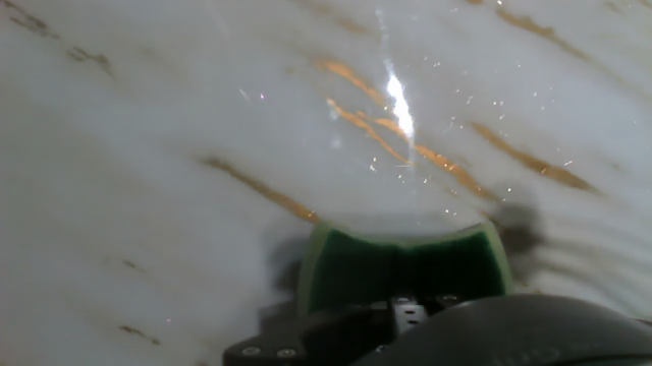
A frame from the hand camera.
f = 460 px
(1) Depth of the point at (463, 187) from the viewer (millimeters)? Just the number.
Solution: 239
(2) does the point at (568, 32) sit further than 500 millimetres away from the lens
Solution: no
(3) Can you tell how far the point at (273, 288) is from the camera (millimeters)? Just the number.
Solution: 243
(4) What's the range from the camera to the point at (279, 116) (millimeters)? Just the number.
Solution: 241
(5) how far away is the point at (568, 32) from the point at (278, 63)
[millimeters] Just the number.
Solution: 150
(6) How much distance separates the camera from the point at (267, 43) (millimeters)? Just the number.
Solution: 241
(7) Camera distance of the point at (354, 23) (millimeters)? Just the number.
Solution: 240
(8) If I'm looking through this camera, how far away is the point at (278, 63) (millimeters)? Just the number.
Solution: 241
